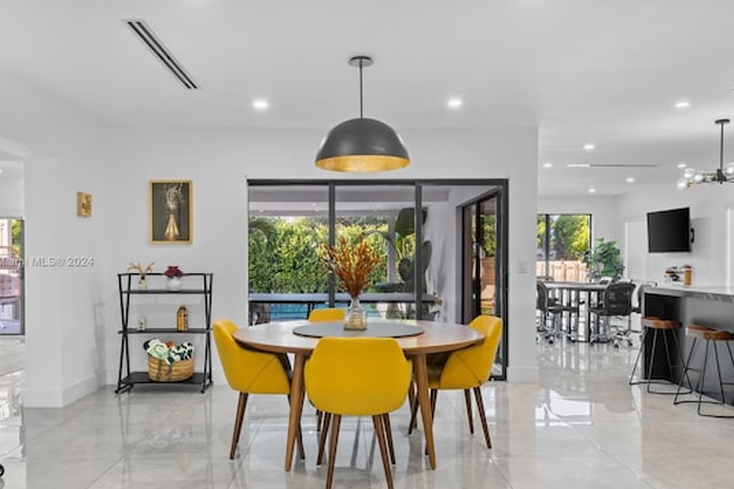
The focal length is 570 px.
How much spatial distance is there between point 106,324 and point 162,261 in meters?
0.81

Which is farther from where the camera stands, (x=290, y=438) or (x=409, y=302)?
(x=409, y=302)

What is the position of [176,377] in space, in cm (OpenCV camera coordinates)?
(-174, 121, 512)

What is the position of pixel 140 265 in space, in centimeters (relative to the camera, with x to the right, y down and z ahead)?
(-223, 21, 555)

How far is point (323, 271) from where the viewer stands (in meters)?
5.95

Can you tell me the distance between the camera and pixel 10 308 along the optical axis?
29.8ft

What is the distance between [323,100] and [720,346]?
3956mm

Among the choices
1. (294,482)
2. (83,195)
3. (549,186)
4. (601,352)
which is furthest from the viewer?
(549,186)

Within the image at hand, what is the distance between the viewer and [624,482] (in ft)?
9.87

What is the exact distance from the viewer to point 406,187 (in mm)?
5909

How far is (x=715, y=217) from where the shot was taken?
895 centimetres

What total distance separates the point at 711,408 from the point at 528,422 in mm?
1647

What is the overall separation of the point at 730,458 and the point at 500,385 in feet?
7.37

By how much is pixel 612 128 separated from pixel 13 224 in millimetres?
8945

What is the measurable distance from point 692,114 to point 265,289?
14.5 feet

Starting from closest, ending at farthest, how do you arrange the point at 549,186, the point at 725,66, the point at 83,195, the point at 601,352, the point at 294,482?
the point at 294,482 < the point at 725,66 < the point at 83,195 < the point at 601,352 < the point at 549,186

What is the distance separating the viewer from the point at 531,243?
5683 mm

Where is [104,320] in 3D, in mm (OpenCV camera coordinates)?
(-2554, 742, 5464)

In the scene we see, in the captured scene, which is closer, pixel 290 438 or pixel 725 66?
pixel 290 438

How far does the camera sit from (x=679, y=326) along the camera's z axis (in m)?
5.43

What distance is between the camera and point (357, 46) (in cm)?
353

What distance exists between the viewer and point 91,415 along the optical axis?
4339 mm

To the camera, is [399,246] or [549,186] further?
[549,186]
